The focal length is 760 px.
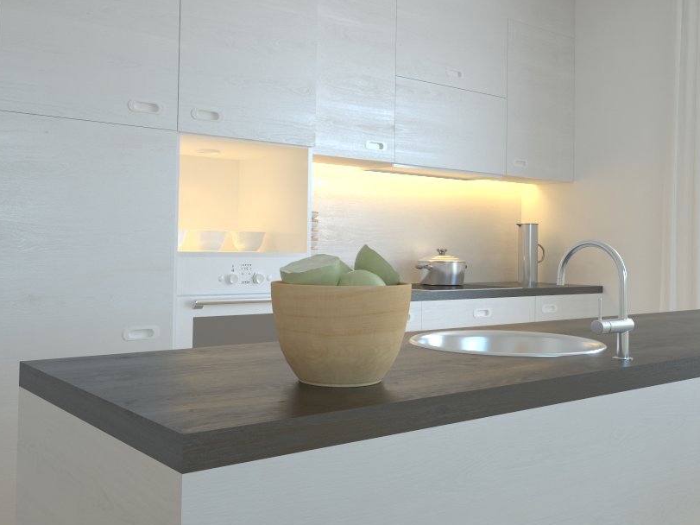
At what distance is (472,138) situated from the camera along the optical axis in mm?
3924

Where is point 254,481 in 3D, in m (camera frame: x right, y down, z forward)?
(-0.10, 0.24, 0.84)

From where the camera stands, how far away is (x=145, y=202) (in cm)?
264

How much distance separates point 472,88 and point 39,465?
10.5 feet

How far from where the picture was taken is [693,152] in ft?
12.5

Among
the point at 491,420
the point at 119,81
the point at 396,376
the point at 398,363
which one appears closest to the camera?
the point at 491,420

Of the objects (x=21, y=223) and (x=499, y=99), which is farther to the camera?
(x=499, y=99)

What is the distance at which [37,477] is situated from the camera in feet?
3.86

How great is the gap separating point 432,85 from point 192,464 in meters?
3.19

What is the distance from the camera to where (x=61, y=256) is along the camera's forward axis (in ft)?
8.12

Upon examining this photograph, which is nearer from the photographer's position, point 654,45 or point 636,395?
point 636,395

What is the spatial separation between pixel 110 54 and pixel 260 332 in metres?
1.14

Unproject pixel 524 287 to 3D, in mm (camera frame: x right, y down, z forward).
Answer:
(903, 131, 3951)

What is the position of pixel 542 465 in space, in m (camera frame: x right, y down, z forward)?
(0.29, 0.30, 1.15)

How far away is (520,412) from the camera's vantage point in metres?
1.11

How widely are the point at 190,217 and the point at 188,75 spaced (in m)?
0.82

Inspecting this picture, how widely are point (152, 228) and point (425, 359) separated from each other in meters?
1.58

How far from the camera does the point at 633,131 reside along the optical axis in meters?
4.15

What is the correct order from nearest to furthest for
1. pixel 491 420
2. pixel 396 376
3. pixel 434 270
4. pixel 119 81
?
pixel 491 420, pixel 396 376, pixel 119 81, pixel 434 270

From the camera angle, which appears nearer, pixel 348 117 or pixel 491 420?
pixel 491 420

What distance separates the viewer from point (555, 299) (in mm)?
4050

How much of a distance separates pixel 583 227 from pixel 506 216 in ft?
1.58

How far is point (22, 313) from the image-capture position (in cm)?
241
